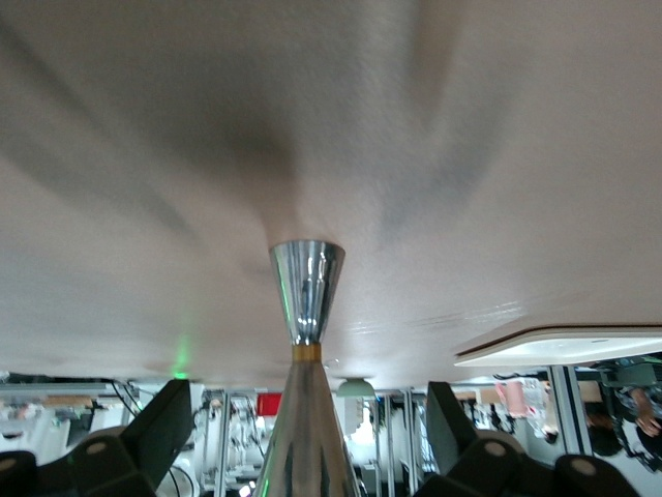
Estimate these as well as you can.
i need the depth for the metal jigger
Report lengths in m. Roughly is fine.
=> 0.20
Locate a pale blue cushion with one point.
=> not in this picture
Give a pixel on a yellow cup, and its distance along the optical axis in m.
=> no yellow cup in this image
